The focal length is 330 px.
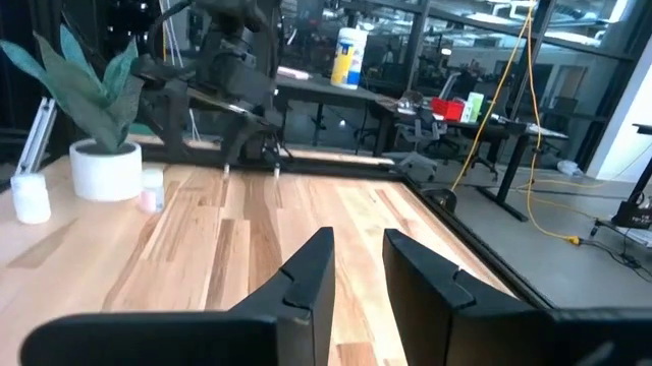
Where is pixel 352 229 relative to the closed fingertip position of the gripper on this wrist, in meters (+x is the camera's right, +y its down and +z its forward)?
(0.024, 0.060, 0.448)

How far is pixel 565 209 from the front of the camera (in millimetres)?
3302

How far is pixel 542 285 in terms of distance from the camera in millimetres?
1992

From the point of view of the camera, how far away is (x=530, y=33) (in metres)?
3.478

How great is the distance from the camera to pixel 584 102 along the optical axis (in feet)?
13.428

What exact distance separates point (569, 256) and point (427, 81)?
2.186 metres

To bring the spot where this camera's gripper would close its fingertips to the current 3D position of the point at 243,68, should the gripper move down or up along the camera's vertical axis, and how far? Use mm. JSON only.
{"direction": "up", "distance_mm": 153}

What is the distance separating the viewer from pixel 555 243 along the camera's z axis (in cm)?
256.5

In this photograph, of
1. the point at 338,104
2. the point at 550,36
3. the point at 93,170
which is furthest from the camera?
the point at 550,36

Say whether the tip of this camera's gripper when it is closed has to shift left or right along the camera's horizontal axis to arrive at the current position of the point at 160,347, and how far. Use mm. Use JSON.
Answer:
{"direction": "left", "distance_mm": 29}

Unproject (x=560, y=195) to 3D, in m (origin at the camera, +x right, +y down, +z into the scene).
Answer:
(2.618, 0.147, 3.748)

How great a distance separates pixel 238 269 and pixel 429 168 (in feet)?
12.102

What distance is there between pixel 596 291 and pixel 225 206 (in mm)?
2432

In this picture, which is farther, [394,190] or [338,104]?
[338,104]

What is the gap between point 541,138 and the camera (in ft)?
9.100

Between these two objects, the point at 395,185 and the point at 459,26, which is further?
the point at 459,26

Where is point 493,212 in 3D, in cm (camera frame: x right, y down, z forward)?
(145.4, 27.2, 296.5)

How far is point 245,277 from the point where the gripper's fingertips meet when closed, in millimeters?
329

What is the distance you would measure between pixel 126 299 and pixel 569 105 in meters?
5.018

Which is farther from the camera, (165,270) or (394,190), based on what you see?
(394,190)

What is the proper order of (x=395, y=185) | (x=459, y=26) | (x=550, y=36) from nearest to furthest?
1. (x=395, y=185)
2. (x=459, y=26)
3. (x=550, y=36)

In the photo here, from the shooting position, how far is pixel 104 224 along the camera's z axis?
45.2cm

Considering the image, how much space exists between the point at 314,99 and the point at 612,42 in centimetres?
454.9

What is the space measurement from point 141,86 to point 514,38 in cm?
411.4

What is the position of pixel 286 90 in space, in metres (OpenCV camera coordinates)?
(-0.170, -0.342, 1.220)

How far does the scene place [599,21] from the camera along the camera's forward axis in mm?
3824

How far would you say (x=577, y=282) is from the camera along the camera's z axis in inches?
82.42
